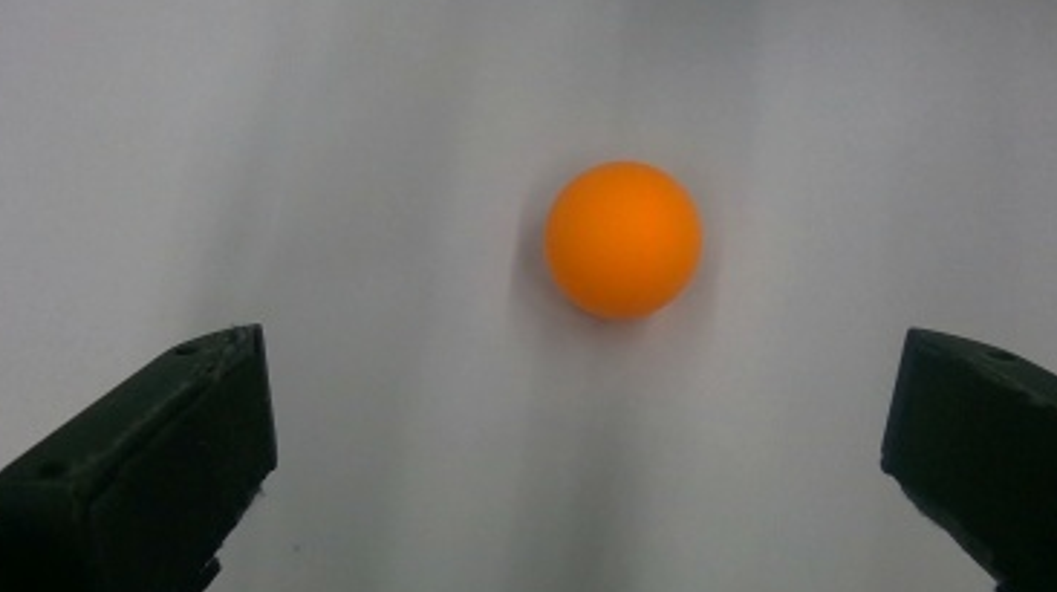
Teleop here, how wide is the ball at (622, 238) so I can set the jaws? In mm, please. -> ~39 mm
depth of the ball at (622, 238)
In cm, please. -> ~14.9 cm
